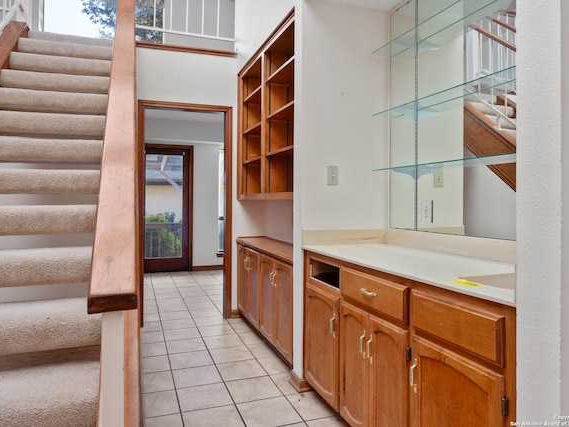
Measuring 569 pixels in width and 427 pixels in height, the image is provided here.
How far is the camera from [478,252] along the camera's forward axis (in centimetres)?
187

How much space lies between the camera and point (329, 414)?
2.14 meters

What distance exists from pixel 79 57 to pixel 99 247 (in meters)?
2.98

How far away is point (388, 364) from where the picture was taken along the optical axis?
1.59 meters

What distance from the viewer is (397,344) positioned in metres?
1.53

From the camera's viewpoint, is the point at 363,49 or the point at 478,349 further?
the point at 363,49

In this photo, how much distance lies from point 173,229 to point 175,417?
481cm

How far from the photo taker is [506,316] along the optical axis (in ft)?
3.56

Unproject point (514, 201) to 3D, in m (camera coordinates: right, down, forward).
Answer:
(1.01, -0.05, 1.69)

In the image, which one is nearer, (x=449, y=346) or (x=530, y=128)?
(x=530, y=128)

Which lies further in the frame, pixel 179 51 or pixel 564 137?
pixel 179 51

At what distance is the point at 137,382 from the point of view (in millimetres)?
1111

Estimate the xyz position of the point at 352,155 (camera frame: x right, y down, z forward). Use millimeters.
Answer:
(435, -372, 2440)

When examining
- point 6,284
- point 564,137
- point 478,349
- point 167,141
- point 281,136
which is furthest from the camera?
point 167,141

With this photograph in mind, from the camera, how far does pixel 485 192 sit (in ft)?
6.10

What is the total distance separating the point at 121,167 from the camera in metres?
1.15

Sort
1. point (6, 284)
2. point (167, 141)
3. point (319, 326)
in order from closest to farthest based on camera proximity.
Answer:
point (6, 284) < point (319, 326) < point (167, 141)

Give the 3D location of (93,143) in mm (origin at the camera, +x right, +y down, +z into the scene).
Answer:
(-1126, -413, 2207)

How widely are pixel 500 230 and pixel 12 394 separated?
200 cm

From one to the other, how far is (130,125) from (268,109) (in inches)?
80.7

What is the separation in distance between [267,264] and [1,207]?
183 centimetres

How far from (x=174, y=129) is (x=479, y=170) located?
5302 mm

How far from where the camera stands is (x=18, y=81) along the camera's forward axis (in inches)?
102
